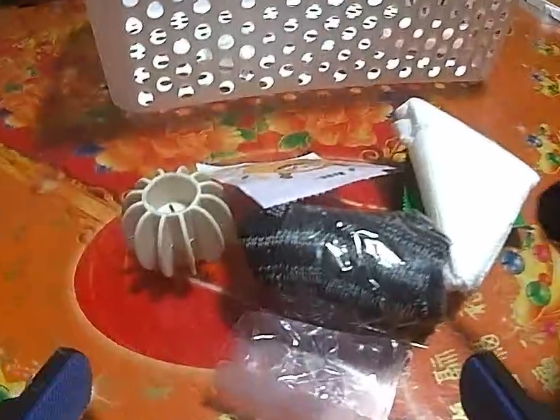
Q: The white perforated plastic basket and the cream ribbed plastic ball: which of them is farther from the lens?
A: The white perforated plastic basket
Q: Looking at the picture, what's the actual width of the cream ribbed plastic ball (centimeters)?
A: 4.0 cm
